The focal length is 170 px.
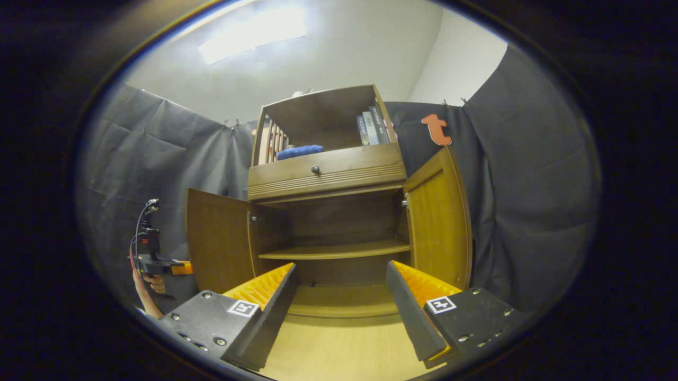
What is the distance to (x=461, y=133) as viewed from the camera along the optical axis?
2.962ft

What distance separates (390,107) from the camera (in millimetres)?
1027

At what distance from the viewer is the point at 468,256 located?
0.188 metres

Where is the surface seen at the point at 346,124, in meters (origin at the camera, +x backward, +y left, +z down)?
(-0.993, -0.049, -0.505)

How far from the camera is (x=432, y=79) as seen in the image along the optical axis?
139.0cm

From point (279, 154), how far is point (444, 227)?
60.2 centimetres

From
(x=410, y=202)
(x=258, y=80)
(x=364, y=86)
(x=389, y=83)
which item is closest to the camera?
(x=410, y=202)

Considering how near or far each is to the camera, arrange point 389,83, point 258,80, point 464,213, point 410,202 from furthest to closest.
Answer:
point 389,83, point 258,80, point 410,202, point 464,213

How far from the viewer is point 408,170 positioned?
0.915 m

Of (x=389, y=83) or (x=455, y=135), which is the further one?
(x=389, y=83)

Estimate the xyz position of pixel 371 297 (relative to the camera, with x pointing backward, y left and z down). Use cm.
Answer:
(-60.1, -13.9, 50.4)

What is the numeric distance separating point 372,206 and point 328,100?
2.290ft

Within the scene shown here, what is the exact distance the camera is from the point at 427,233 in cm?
36.2

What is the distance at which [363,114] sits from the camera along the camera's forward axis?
0.732 meters

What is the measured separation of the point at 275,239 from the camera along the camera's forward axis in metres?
0.733

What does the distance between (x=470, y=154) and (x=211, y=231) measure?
1394 millimetres

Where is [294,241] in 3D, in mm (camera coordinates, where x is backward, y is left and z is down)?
(-901, 249, 297)

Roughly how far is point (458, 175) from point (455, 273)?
192 mm

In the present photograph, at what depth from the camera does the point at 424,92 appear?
5.494 feet

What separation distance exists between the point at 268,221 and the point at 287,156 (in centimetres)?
33.9

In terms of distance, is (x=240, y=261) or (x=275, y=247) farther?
(x=275, y=247)

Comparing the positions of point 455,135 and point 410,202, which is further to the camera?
point 455,135

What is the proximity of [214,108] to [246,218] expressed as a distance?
2343mm
